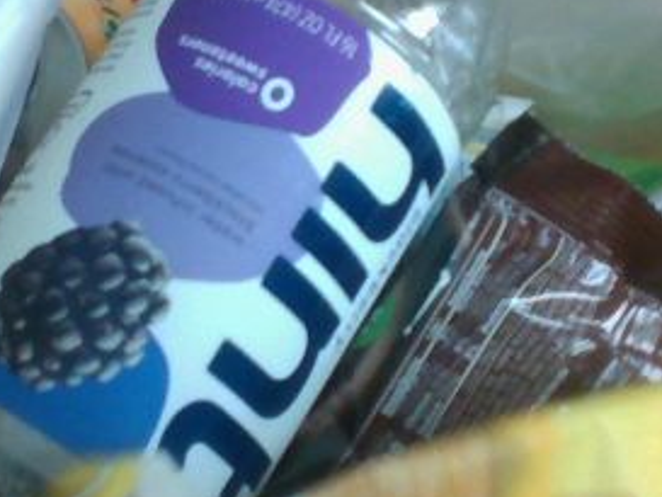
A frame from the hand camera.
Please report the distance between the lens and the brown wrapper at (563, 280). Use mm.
277 mm

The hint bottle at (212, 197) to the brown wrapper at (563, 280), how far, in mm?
72 mm

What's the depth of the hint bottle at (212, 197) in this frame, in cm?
24.4 cm

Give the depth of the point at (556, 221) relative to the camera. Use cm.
27.6 cm

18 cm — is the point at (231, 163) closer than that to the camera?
No

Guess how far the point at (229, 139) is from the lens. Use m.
0.248 m

